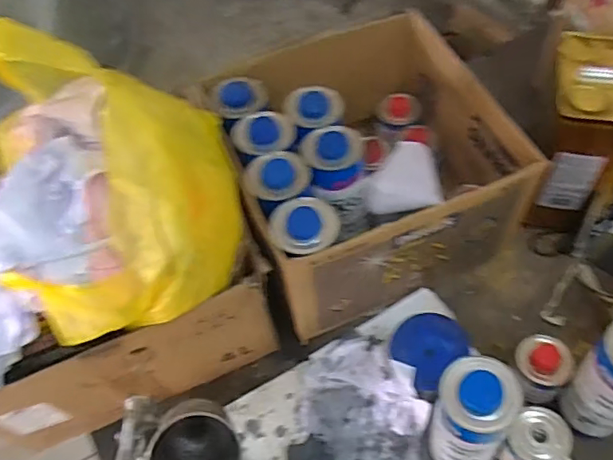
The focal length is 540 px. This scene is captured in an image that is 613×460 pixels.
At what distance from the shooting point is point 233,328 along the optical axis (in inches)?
26.98

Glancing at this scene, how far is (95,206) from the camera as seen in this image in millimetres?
542

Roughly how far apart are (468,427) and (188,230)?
34.2 centimetres

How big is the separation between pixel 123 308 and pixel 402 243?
0.346 m

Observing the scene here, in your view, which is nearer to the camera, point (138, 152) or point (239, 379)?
point (138, 152)

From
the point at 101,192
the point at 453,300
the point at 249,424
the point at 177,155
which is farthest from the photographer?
the point at 453,300

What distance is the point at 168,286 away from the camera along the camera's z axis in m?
0.543

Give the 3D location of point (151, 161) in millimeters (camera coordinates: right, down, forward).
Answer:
(-151, -65, 553)

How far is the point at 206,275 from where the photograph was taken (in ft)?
1.919

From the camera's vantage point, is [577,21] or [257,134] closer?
[257,134]

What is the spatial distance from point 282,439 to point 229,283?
0.241 m

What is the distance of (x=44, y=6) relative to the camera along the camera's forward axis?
169.3cm

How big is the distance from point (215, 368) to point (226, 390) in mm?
58

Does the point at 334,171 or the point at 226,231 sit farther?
the point at 334,171

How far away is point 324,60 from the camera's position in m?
0.927

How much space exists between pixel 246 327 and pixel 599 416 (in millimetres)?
451

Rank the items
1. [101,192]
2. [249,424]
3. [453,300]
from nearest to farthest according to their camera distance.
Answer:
[101,192], [249,424], [453,300]

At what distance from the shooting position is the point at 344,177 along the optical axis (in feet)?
2.434

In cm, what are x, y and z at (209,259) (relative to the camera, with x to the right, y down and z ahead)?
(-10.2, 3.3, 57.9)

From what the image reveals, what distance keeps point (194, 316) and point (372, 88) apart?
0.523 metres

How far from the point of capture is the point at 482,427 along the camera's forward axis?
51.8 cm

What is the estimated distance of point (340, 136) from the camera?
2.426 feet

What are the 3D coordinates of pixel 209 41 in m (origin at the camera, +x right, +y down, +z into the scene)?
(-0.379, -0.735, 2.265)
